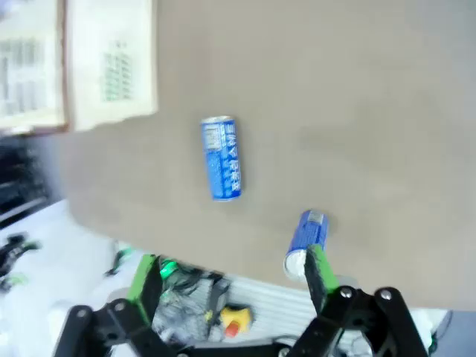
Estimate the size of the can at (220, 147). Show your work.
Actual size: about 13.6 cm
Edges: (217, 117), (226, 200)
Size in the image = sqrt((226 - 217)^2 + (200 - 117)^2) = 83 px
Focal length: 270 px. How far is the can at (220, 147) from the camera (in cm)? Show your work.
Depth = focal length * actual size / size in the image = 270 * 13.6 / 83 = 44.2 cm
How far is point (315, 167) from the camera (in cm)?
41.8
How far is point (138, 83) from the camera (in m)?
0.422
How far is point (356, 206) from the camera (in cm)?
41.3
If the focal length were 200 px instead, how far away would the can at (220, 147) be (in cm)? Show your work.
Depth = focal length * actual size / size in the image = 200 * 13.6 / 83 = 32.8 cm
